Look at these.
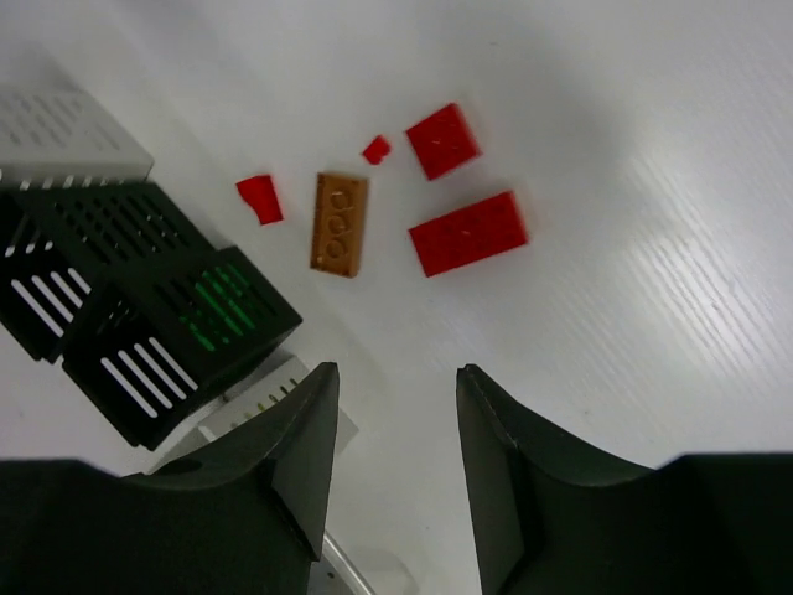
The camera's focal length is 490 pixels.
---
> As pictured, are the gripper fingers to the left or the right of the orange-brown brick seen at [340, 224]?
Right
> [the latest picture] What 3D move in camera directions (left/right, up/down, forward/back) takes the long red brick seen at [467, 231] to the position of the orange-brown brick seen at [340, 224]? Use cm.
Left 7.8 cm, then up 1.0 cm, then forward 3.8 cm
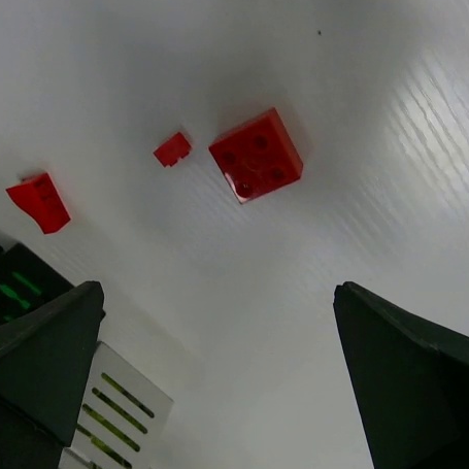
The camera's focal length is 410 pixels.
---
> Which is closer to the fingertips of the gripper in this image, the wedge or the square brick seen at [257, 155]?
The square brick
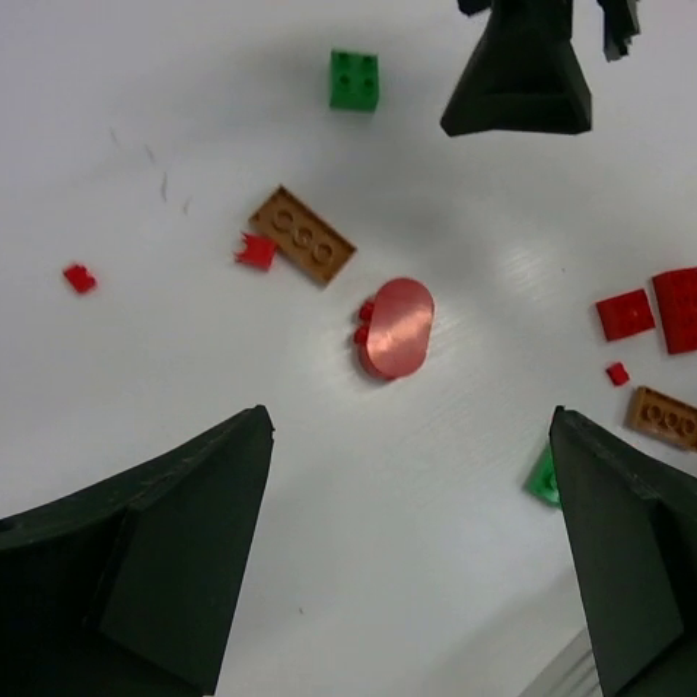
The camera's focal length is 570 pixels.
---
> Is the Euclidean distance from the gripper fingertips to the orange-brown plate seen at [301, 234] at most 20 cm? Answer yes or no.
No
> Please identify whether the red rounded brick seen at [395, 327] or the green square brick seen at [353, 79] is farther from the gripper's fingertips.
The green square brick
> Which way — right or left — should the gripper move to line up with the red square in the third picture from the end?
Right
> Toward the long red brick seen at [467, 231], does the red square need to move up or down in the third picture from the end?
Down
